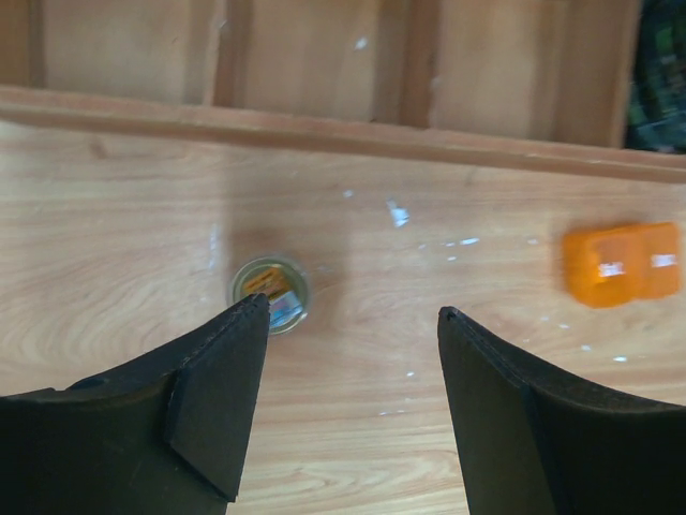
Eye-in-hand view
What's the distance to the spot at (x=173, y=56) from the camera position? (Unit: mm) Leave out the unit. 185
What's the distance to the spot at (x=326, y=201) from the camera position? (Unit: mm) Leave out the unit. 209
What's the distance to the spot at (x=8, y=190) from the camera position? (Unit: mm) Leave out the unit. 183
What's the distance to the spot at (x=427, y=378) from the camera position? (Unit: mm) Leave out the unit. 230
What's the distance to the spot at (x=149, y=164) from the camera position? (Unit: mm) Leave out the unit. 192
What's the distance to the spot at (x=476, y=168) from the camera position? (Unit: mm) Leave out the unit. 220
Need depth of the spot at (x=527, y=486) from the camera. (Unit: mm) Leave out the unit. 71
